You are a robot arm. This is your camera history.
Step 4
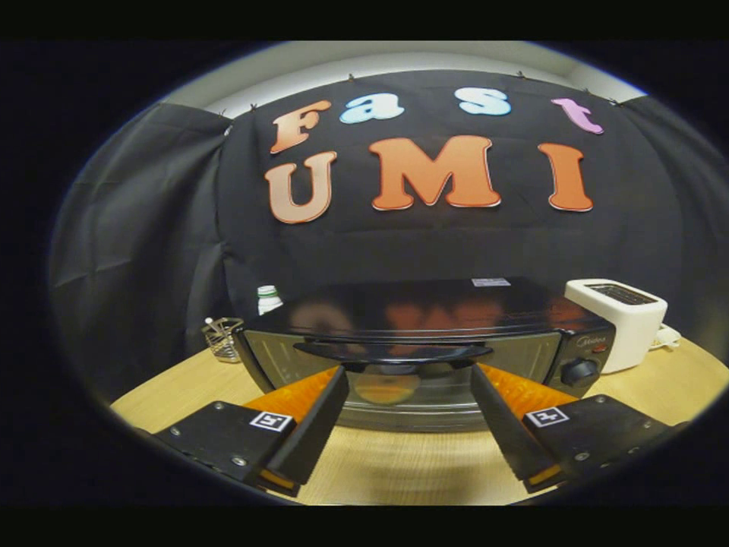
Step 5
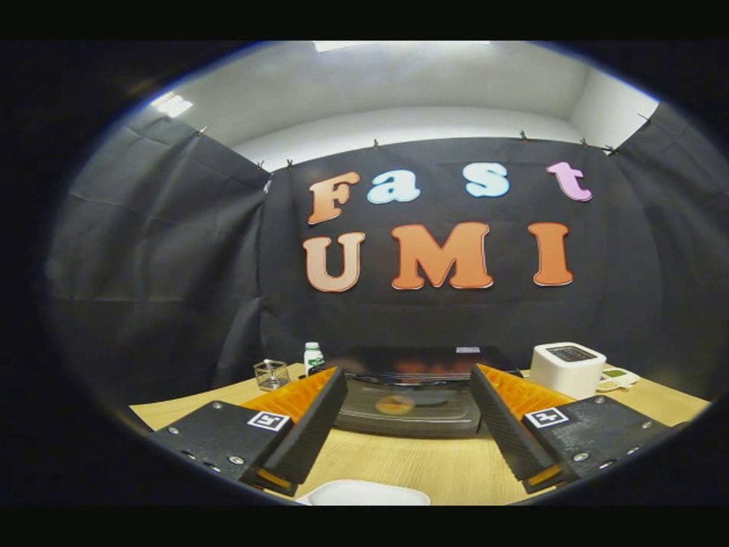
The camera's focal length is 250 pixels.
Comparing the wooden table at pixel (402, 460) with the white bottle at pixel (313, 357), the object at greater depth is the white bottle.
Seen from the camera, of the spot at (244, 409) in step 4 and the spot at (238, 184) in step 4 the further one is the spot at (238, 184) in step 4.
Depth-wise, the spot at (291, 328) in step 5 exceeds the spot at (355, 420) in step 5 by 749 millimeters.
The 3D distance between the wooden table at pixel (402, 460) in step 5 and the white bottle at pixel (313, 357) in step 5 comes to 428 millimeters.
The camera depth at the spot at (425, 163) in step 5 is 904 millimeters.
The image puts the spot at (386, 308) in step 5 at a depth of 917 millimeters.
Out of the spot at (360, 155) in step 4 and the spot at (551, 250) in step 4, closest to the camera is the spot at (551, 250) in step 4.
